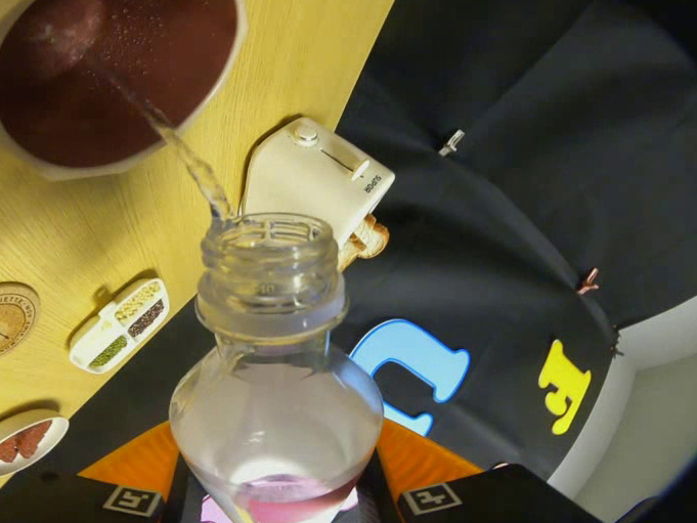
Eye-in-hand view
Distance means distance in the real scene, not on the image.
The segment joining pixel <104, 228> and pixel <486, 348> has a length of 0.912 m.
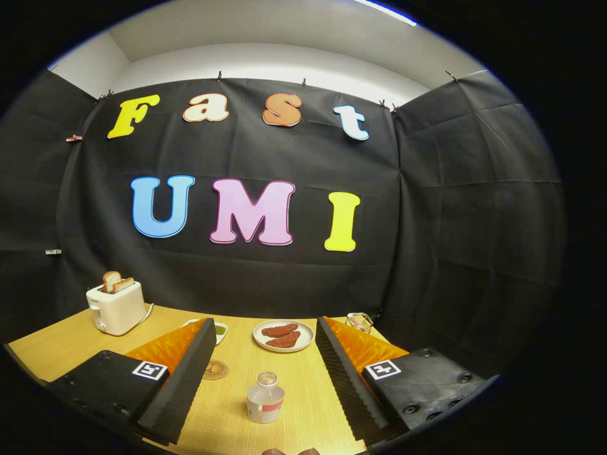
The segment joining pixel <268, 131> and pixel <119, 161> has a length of 0.783 m.
